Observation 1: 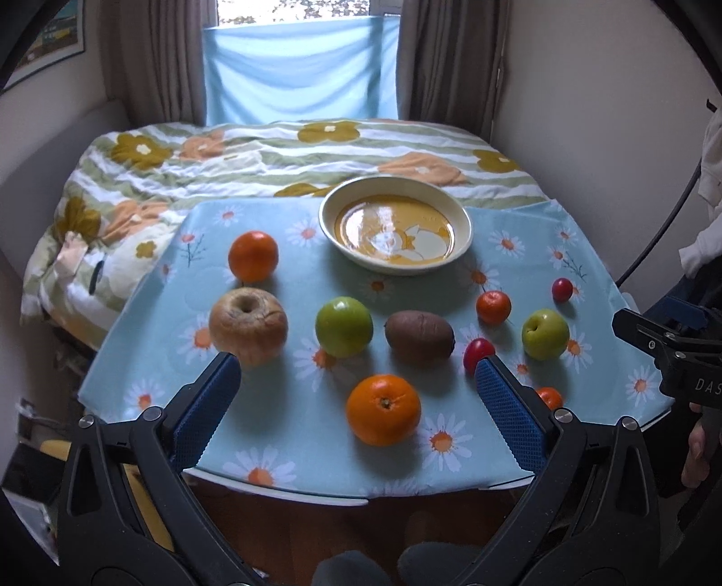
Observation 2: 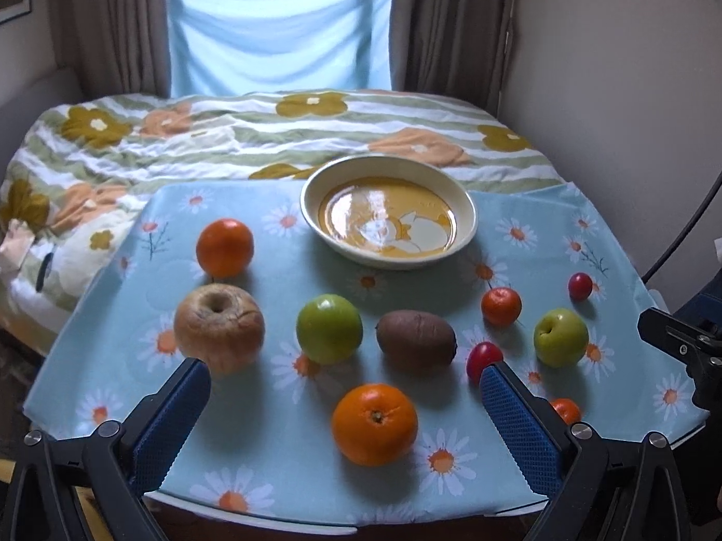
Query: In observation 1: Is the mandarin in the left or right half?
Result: right
